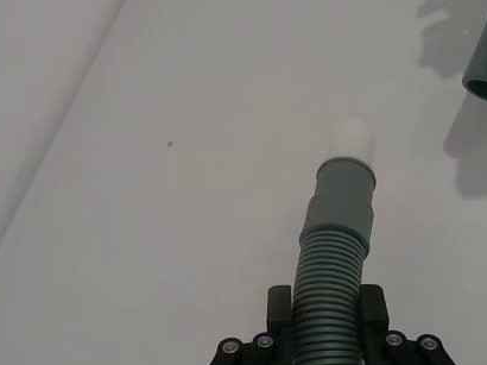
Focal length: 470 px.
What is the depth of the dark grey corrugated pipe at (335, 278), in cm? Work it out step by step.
Physical size ≈ 2.2 cm
Edge pixels: (295, 277), (360, 279)
Size in pixels = √((360 - 295)² + (279 - 277)²) = 65 px
Distance = focal length · physical size / size in pixels = 470 · 2.2 / 65 = 15.9 cm
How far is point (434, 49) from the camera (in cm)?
29.7
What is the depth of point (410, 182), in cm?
26.1
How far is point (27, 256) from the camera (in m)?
0.401
